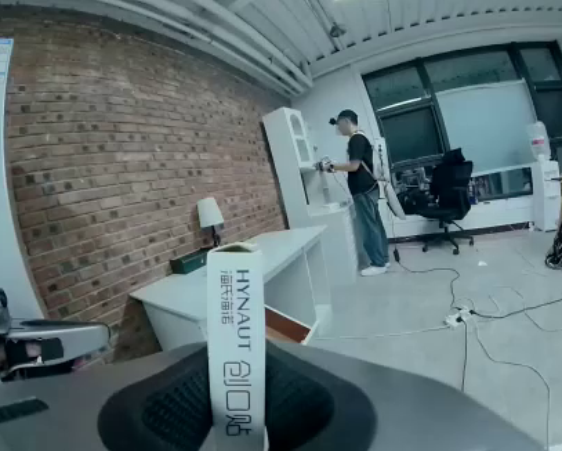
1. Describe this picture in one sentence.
A white box with the word HYNAUT on it stands close to the camera in a room with a brick wall, a white desk with a lamp, an office chair, and a person in a cap standing by a white cabinet.
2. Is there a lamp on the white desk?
Yes, a lamp with a pale shade is on the desk.
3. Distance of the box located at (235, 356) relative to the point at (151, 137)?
1.42 m.
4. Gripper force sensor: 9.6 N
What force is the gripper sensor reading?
The gripper force sensor reads 9.6 N.
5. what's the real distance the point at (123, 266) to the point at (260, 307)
1.12 m.
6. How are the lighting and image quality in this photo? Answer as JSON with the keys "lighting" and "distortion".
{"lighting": "indoor, fairly even with a cool tint", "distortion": "wide-angle, with curved lines"}
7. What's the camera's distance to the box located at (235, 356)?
0.08 m.
